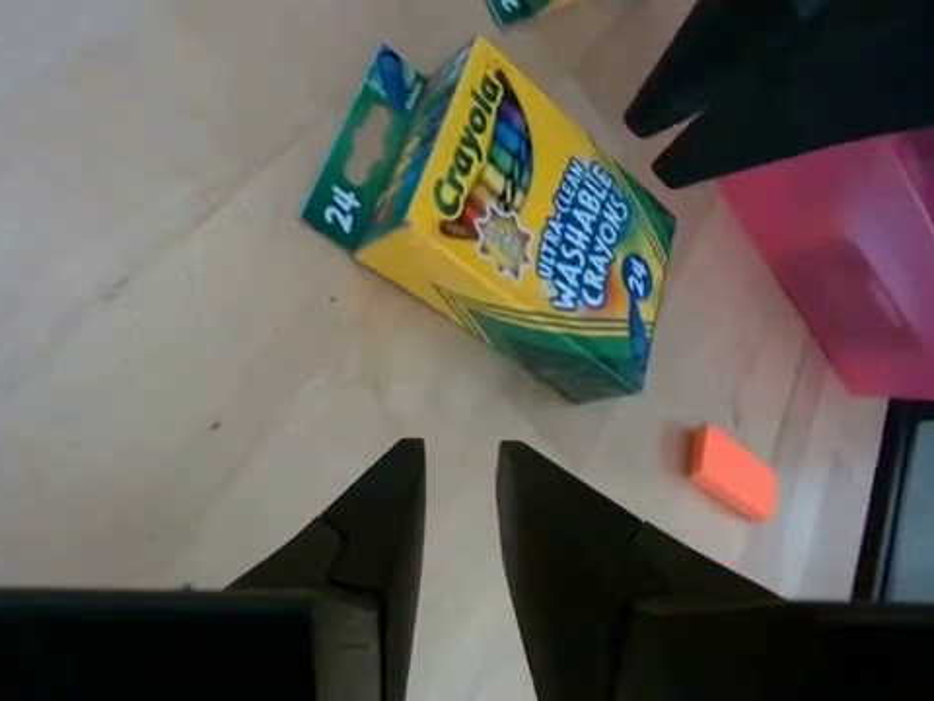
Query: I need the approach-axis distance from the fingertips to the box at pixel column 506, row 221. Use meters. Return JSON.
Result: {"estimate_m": 0.086}
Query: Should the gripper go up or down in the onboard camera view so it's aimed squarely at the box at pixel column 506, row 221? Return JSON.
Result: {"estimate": "up"}
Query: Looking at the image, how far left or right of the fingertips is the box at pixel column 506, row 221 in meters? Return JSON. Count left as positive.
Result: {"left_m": -0.020}
